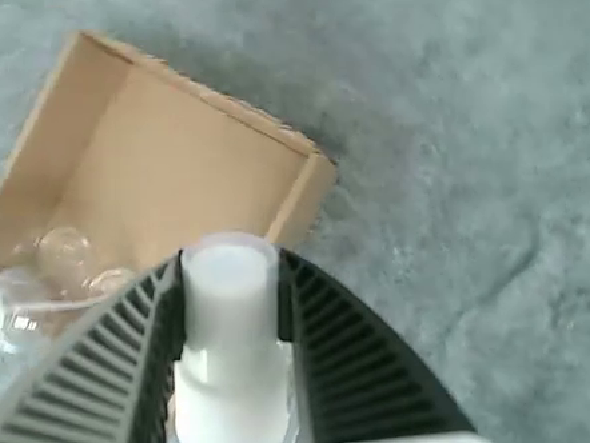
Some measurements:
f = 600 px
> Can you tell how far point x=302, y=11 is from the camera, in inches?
12.8 in.
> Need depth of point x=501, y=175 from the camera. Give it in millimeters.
297 mm.
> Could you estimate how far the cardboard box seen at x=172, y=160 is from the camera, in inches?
13.8 in.
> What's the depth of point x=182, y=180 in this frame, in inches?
13.7 in.
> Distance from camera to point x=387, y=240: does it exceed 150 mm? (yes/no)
Yes.
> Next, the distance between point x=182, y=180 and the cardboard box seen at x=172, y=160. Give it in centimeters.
1.3 cm.
